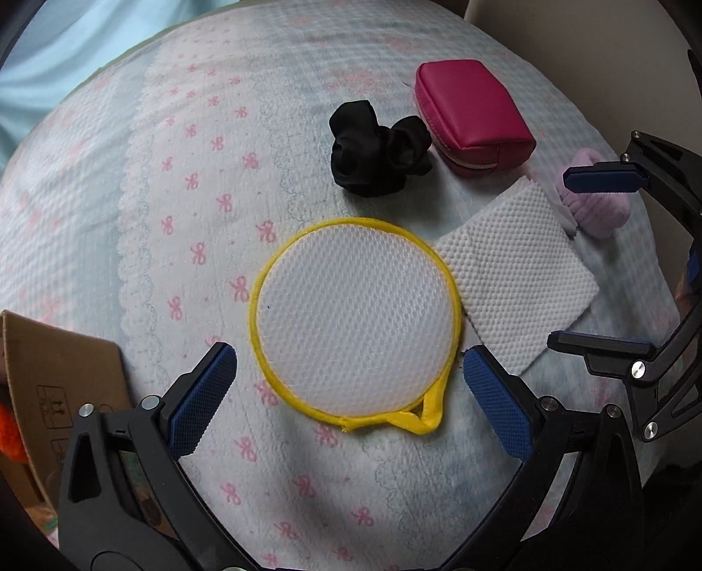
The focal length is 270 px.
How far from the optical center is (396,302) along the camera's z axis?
0.446 ft

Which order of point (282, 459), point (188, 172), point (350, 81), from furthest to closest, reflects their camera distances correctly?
point (350, 81) → point (188, 172) → point (282, 459)

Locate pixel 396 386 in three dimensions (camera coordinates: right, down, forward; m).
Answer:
(0.022, 0.058, 0.124)

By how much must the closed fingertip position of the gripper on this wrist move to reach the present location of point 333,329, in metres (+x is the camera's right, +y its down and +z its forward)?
(-0.009, -0.005, 0.001)

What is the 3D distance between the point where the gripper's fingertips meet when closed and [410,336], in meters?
0.030

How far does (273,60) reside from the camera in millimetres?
216

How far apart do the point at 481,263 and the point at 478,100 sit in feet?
0.382

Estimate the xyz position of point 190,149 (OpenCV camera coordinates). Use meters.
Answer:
(-0.134, -0.099, 0.179)

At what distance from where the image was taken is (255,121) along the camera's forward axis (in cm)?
18.8

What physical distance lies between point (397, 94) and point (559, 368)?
0.253 meters

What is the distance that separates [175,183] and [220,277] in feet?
0.303

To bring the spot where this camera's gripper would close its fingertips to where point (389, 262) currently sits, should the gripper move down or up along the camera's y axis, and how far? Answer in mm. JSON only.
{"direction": "up", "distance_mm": 38}

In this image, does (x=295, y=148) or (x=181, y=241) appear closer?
(x=181, y=241)

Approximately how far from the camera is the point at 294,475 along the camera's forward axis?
116 mm

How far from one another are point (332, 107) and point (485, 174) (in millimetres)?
132

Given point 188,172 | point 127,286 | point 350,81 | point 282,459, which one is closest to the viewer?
point 282,459

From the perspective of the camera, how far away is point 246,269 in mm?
153

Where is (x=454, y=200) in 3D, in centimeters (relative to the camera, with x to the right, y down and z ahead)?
(7.0, -4.7, 17.1)

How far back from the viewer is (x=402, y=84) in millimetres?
207

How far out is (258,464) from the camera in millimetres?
117

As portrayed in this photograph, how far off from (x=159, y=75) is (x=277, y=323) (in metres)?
0.368

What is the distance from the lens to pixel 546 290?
146 mm

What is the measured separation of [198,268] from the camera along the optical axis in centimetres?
15.2

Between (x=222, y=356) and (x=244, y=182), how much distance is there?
0.399 feet

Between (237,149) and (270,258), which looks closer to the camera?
(270,258)

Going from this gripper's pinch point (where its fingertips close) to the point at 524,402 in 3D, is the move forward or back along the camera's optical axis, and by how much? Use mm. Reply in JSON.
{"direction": "back", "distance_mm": 65}

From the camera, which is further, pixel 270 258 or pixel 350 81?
pixel 350 81
